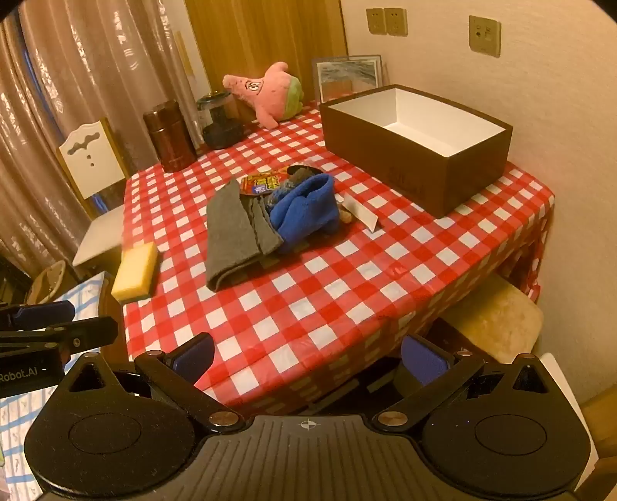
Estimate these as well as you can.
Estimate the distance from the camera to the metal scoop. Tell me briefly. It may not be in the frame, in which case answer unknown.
unknown
please estimate depth for the pink star plush
Tell me briefly. It may not be in the frame, in which case answer unknown.
Looks like 715mm.
Please tell me whether the yellow sponge or the spot at pixel <225, 72> is farther from the camera. Tell me briefly. It may not be in the frame, in which case answer unknown.
The spot at pixel <225, 72> is further.
Please determine whether the spot at pixel <375, 78> is closer to the camera than the spot at pixel <142, 139>.
yes
The spot at pixel <177, 80> is how far from the camera? Tell me briefly.
The spot at pixel <177, 80> sits about 1248mm away.
Where in the image do you see a folded grey cloth, and how far from the camera (in mm)? It may not be in the frame, in which case answer unknown.
<235, 239>, 419mm
